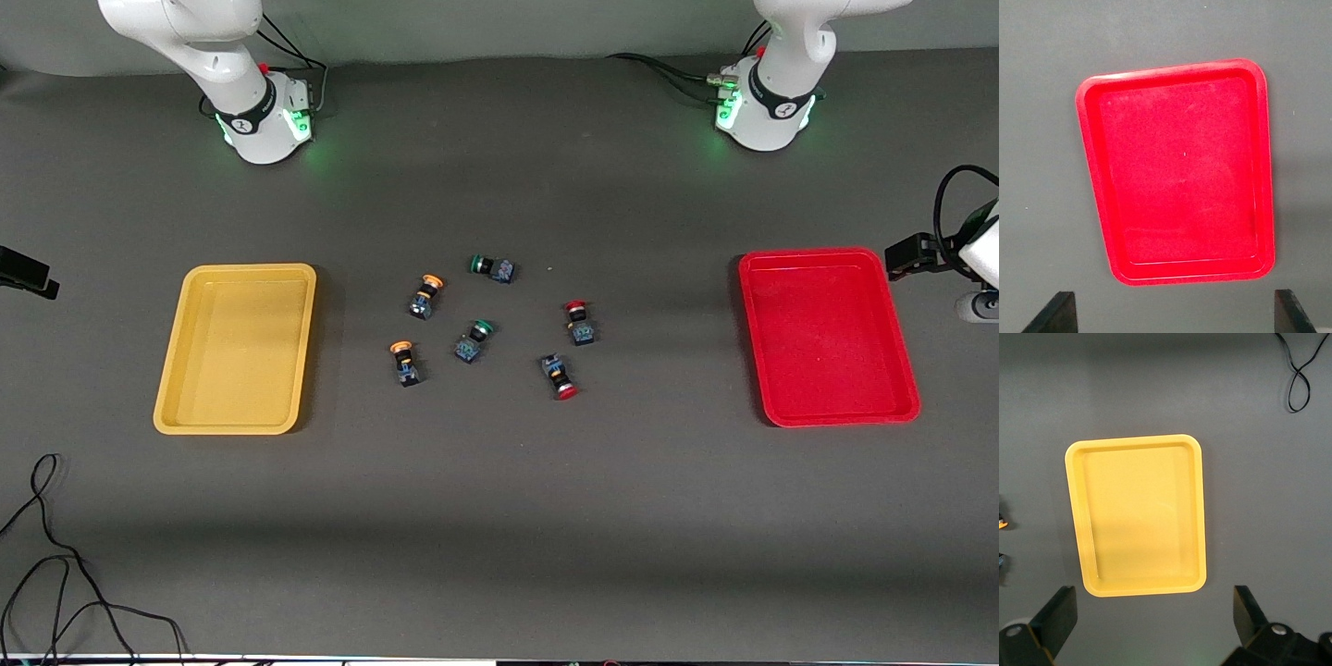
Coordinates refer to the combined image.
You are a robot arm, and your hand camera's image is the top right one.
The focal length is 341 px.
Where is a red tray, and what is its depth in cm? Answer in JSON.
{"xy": [1179, 172], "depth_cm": 51.9}
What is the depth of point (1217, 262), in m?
0.56
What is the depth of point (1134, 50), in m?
0.47
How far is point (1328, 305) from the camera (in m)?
0.57
